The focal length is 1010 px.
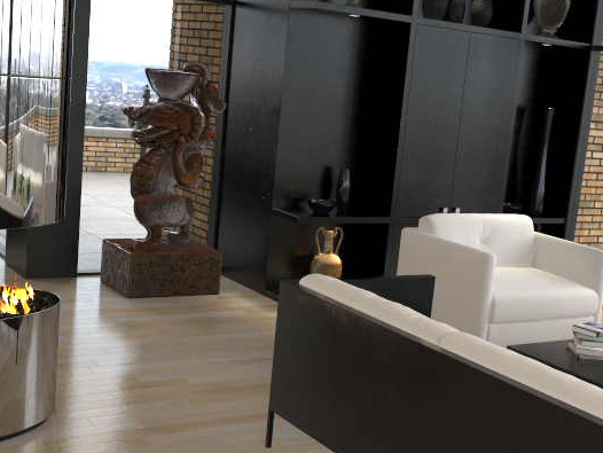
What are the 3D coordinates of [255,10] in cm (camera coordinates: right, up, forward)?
(-32, 153, 736)

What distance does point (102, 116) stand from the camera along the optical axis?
7339 millimetres

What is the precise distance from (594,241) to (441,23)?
2232 mm

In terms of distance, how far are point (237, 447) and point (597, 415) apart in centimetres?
196

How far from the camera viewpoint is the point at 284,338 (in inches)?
168

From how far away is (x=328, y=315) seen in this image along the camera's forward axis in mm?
3987

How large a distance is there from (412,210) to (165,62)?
207 cm

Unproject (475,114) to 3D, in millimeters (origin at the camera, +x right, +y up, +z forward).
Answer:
(1297, 839, 7507)

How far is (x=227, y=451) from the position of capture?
4.34m

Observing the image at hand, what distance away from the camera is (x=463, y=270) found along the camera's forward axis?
5625mm

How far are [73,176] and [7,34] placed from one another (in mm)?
3280

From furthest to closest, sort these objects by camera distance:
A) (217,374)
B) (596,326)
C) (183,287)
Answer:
(183,287), (217,374), (596,326)

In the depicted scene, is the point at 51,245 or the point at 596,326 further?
the point at 51,245

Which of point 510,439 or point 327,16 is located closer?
point 510,439

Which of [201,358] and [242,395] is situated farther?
[201,358]

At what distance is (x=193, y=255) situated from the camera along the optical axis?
23.1ft

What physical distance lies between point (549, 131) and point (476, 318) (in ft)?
10.0

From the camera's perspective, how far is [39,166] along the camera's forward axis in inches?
165

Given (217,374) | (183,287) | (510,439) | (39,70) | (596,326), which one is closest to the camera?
(510,439)

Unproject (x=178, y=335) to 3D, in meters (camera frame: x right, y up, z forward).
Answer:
(-0.72, -0.65, 6.07)

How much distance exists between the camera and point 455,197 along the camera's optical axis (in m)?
7.56

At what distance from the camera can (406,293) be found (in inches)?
182

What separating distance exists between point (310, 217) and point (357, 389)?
3.18 meters
